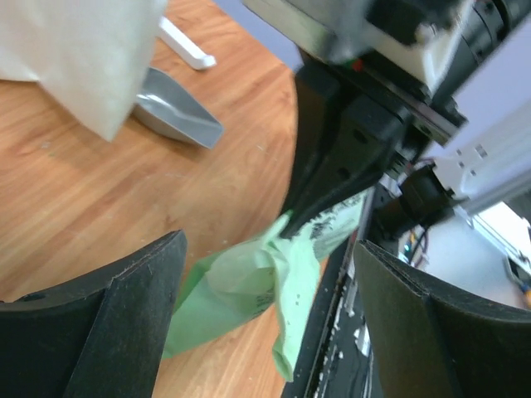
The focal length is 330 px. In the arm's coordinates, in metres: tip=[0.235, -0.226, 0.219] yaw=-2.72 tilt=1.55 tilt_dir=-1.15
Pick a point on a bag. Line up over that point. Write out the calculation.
Bag: pixel (249, 290)
Going straight down, the gripper lands at: (216, 291)
Gap right in the picture ≈ 0.017 m
Gap up in the picture ≈ 0.000 m
Picture right, in the arm's axes = (cos(yaw), sin(yaw)) = (cos(-2.72), sin(-2.72)) = (-0.912, -0.409)
Picture up, in the arm's axes = (-sin(yaw), cos(yaw)) = (0.409, -0.912)
Move = gap right × picture right + gap up × picture up = 0.017 × (-0.912, -0.409) + 0.000 × (0.409, -0.912) = (-0.016, -0.007) m
Goal = tip + move = (0.235, -0.226) + (-0.016, -0.007) = (0.219, -0.233) m
Length of the move = √((-0.016)² + (-0.007)²) = 0.017 m
Lined up before moving (within 0.02 m)? 0.017 < 0.02, so yes
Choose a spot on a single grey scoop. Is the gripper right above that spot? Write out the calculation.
Single grey scoop: pixel (178, 116)
Going straight down, the gripper lands at: (216, 291)
Gap right in the picture ≈ -0.046 m
Gap up in the picture ≈ 0.293 m
Picture right, in the arm's axes = (cos(yaw), sin(yaw)) = (cos(-2.72), sin(-2.72)) = (-0.912, -0.409)
Picture up, in the arm's axes = (-sin(yaw), cos(yaw)) = (0.409, -0.912)
Move = gap right × picture right + gap up × picture up = -0.046 × (-0.912, -0.409) + 0.293 × (0.409, -0.912) = (0.162, -0.248) m
Goal = tip + move = (0.235, -0.226) + (0.162, -0.248) = (0.397, -0.474) m
Length of the move = √(0.162² + (-0.248)²) = 0.296 m
Lined up (within 0.02 m)? 0.296 ≥ 0.02, so no
